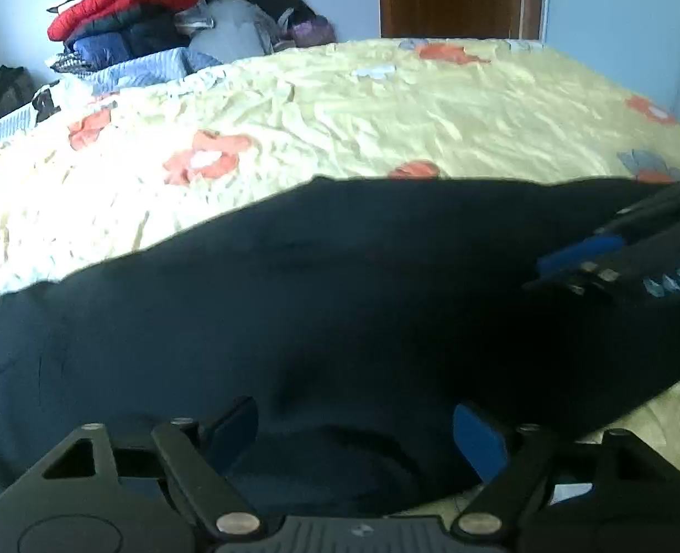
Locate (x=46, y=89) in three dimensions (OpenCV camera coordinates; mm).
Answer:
(-677, -443, 704)

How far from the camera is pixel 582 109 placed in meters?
0.413

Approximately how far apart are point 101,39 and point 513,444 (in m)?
1.923

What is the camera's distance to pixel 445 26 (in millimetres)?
2228

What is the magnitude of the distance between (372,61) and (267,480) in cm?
57.4

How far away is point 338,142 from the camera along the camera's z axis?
0.372m

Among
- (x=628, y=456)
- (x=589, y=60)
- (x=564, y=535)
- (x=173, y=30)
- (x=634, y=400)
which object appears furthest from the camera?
(x=173, y=30)

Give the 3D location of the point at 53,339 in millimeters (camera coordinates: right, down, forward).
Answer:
(-181, 35, 213)

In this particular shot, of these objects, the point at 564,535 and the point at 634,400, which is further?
the point at 634,400

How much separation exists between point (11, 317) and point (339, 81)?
45.4 cm

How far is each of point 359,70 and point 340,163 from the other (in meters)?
0.268

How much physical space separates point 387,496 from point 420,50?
2.122 feet

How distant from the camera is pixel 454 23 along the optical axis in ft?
7.277

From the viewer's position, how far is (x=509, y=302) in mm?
199

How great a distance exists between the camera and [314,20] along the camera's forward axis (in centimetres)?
193.1

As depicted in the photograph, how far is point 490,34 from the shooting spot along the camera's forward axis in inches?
89.16

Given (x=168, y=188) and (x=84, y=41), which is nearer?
(x=168, y=188)

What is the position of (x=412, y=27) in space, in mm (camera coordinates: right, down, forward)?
(421, -1544, 2206)

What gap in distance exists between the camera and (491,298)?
0.201 meters

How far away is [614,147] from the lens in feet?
1.132

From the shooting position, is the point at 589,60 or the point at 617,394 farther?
the point at 589,60

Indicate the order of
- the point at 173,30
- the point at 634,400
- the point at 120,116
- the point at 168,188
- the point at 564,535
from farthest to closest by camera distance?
the point at 173,30 → the point at 120,116 → the point at 168,188 → the point at 634,400 → the point at 564,535

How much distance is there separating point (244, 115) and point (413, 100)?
0.192 meters
